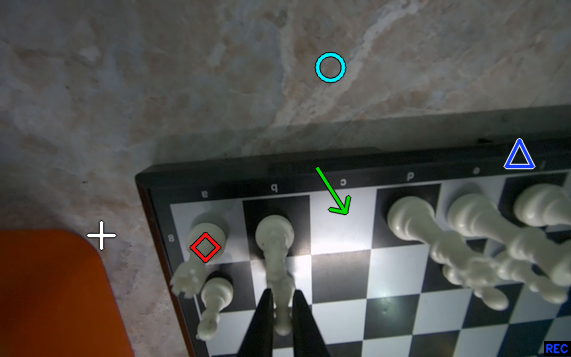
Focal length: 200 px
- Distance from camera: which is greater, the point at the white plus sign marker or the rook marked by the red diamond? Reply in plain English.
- The point at the white plus sign marker, I'd say.
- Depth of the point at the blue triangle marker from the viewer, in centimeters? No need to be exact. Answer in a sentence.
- The depth is 9 centimetres.
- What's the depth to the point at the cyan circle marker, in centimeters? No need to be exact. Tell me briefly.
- Depth: 9 centimetres.
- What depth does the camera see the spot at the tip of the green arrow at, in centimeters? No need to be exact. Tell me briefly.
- Somewhere near 10 centimetres.
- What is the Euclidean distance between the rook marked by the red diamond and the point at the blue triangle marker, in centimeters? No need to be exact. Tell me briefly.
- Best guess: 15 centimetres.
